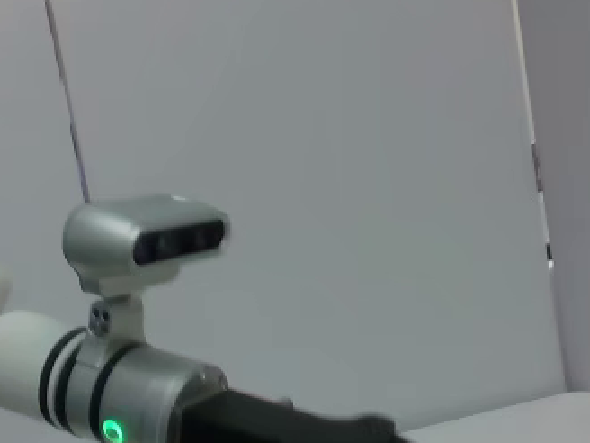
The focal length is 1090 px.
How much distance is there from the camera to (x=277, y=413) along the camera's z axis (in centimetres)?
53.1

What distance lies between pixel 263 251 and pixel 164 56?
0.582ft

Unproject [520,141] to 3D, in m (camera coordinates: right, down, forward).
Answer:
(0.200, -0.070, 0.985)

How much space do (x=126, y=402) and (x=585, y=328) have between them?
553 millimetres

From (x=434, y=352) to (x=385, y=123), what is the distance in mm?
206

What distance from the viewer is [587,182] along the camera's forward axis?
36.71 inches

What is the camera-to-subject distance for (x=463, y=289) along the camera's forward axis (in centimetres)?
97.4

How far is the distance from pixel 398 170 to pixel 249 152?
136 mm

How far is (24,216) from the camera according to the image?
0.84 metres

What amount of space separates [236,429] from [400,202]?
1.519 ft

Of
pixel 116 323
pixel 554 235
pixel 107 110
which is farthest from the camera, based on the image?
pixel 554 235

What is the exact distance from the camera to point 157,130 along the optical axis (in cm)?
87.4

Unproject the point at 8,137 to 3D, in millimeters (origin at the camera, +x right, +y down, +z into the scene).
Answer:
(-219, -64, 834)

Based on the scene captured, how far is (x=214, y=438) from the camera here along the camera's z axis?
52.4 cm

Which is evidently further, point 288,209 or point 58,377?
point 288,209

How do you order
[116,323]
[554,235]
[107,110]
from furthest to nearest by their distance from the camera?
[554,235] > [107,110] > [116,323]

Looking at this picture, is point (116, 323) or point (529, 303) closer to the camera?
point (116, 323)

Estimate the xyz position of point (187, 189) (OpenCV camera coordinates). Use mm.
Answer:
(-87, -26, 885)

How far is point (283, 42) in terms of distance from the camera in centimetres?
90.6

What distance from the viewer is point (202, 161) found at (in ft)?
2.91

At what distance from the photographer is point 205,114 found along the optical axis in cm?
88.7

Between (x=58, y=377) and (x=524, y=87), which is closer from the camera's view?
(x=58, y=377)

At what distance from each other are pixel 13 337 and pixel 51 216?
0.28 meters
